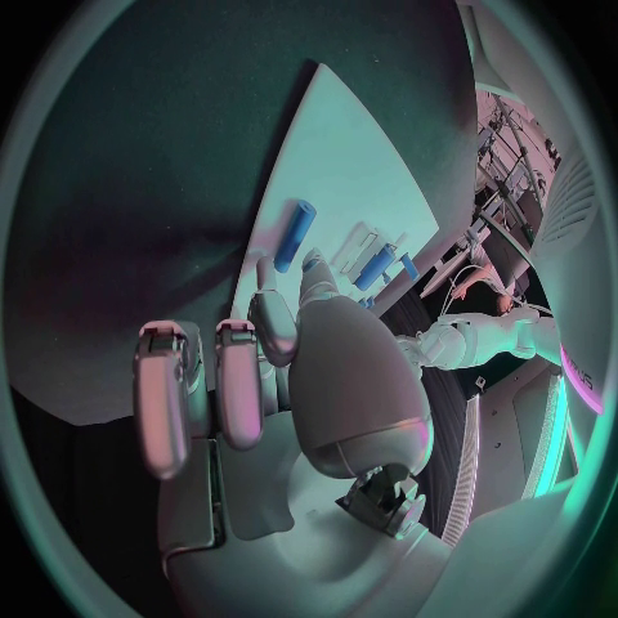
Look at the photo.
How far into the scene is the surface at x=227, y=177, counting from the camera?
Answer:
8.3 cm
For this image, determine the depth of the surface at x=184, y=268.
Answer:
11.1 cm
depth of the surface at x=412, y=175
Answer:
14.4 cm
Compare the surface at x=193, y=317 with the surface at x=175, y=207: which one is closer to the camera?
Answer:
the surface at x=175, y=207
